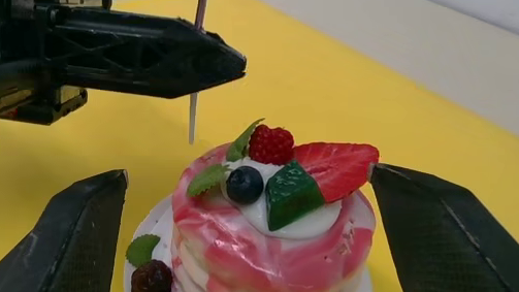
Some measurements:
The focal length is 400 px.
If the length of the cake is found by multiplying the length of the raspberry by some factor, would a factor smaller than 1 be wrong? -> Yes
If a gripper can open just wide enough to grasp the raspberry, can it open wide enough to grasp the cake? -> No
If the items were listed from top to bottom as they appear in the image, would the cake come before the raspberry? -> No
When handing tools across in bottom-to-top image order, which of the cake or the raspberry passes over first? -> The cake
